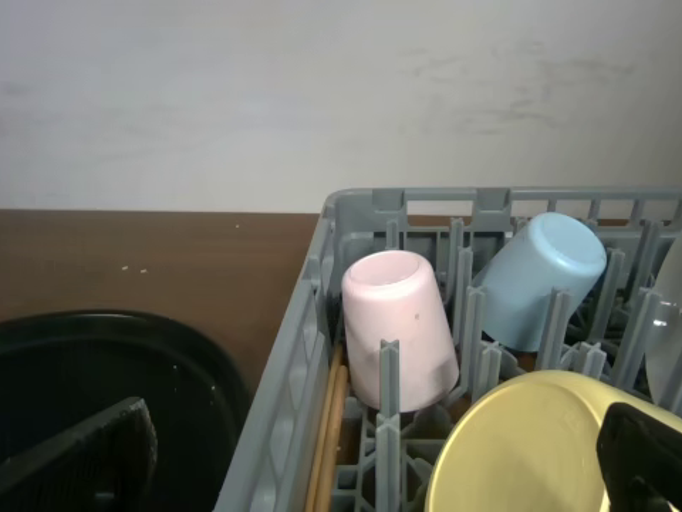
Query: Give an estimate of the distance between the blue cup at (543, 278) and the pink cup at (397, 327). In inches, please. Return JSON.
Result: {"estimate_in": 4.2}
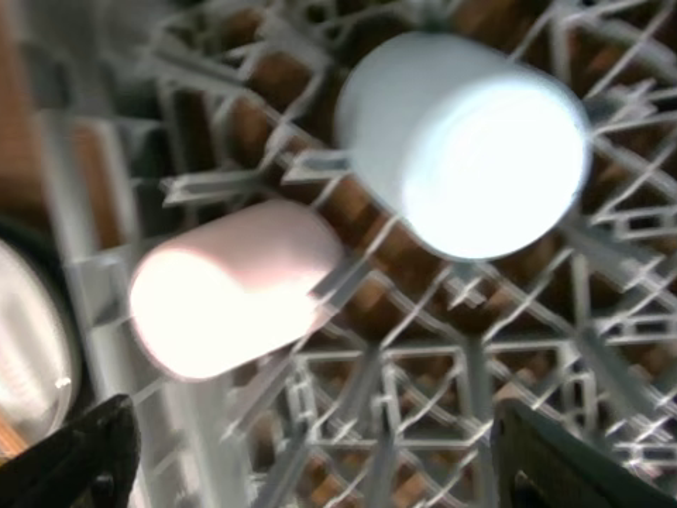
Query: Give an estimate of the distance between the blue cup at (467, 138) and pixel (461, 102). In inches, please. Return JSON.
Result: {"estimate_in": 0.4}
